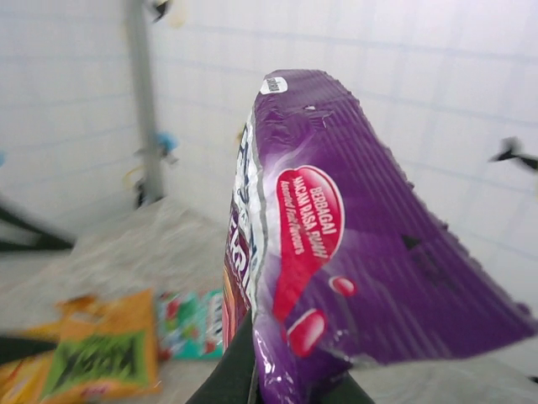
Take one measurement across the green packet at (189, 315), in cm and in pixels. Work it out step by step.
Physical size ≈ 10.9 cm
Opposite edges: (189, 293), (189, 358)
Apparent size = 358 - 293 = 65 px
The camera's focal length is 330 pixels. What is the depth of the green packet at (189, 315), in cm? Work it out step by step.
Distance = focal length · physical size / apparent size = 330 · 10.9 / 65 = 55.3 cm
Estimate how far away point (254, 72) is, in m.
0.643
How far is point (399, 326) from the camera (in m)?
0.060
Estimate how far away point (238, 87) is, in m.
0.679
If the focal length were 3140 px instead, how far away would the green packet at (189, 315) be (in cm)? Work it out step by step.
Distance = focal length · physical size / apparent size = 3140 · 10.9 / 65 = 526.6 cm
